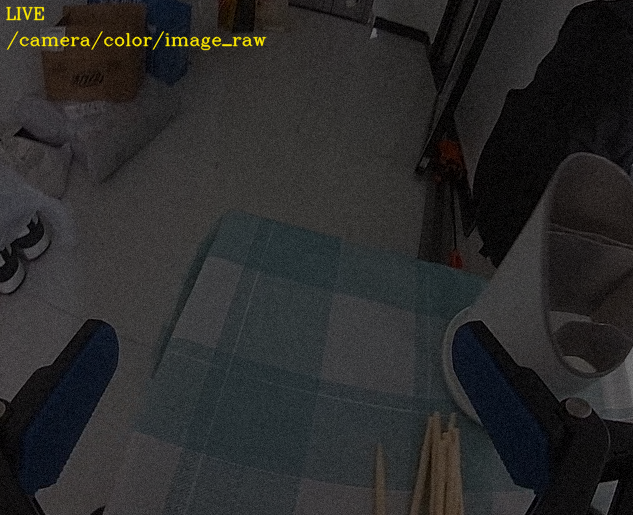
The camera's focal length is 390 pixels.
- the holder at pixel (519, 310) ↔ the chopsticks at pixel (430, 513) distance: 14.2 cm
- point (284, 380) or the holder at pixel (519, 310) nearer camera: The holder at pixel (519, 310)
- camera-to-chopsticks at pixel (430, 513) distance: 21.0 cm
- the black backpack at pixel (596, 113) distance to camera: 36.6 cm
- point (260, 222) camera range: 33.5 cm
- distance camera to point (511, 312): 21.0 cm
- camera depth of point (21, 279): 62.7 cm
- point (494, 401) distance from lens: 8.5 cm
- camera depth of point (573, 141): 39.8 cm
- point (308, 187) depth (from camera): 102.1 cm
